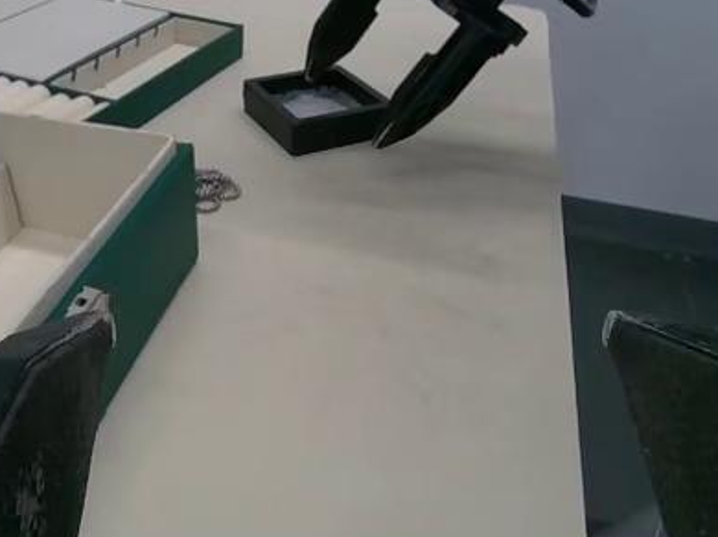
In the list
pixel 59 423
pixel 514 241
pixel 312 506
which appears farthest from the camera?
pixel 514 241

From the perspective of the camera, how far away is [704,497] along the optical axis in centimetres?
8.2

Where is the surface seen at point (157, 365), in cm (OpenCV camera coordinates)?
(-7.5, 3.6, 26.4)

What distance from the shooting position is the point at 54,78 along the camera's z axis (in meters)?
0.414

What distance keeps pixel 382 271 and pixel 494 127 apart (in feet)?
0.545

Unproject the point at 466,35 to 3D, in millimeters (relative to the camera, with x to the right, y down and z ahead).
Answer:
(50, -109, 344)

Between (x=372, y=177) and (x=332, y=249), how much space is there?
71mm

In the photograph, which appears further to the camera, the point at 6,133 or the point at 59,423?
the point at 6,133

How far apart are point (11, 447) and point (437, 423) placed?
0.202m

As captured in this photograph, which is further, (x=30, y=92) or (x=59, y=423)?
(x=30, y=92)

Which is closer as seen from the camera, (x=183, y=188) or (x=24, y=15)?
(x=183, y=188)

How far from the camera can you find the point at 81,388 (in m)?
0.083

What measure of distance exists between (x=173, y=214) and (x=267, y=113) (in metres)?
0.166

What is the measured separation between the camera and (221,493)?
0.734ft

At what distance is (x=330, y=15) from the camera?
38.4cm

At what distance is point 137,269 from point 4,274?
0.248 feet

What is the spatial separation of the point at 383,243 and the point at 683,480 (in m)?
0.258

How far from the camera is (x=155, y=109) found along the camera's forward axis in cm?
43.0

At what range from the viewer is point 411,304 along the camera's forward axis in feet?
1.005

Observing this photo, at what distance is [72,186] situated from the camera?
285 mm

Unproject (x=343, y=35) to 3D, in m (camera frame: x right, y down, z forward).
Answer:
(-0.009, -0.126, 0.392)

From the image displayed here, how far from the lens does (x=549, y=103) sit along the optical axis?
48.0 cm

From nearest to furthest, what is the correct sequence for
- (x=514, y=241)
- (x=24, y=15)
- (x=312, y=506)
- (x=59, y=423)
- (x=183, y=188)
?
(x=59, y=423)
(x=312, y=506)
(x=183, y=188)
(x=514, y=241)
(x=24, y=15)
